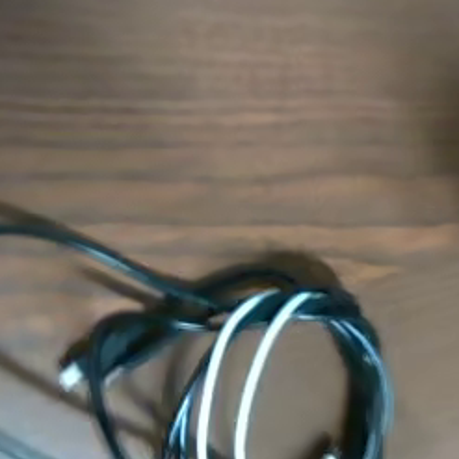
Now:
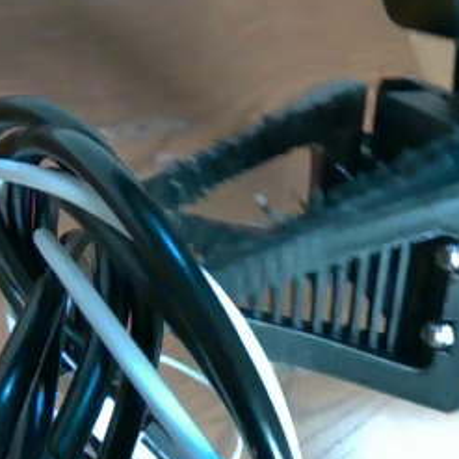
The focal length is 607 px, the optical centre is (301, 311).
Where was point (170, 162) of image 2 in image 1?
out of view
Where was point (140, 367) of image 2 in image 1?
moved
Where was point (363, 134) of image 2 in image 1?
moved
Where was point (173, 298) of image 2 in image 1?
moved
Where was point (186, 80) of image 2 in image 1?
out of view
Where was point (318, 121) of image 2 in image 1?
moved
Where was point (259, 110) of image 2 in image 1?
out of view
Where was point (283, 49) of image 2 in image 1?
out of view
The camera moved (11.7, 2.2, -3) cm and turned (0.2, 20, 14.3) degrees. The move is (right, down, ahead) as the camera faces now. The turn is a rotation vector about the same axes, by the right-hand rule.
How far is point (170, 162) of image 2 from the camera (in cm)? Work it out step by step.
Same point in image 1: out of view, so can't triangulate
Depth by eye ≈ 45.1 cm
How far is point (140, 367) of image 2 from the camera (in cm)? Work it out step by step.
Same point in image 1: it moved, so can't triangulate
Depth by eye ≈ 9.2 cm
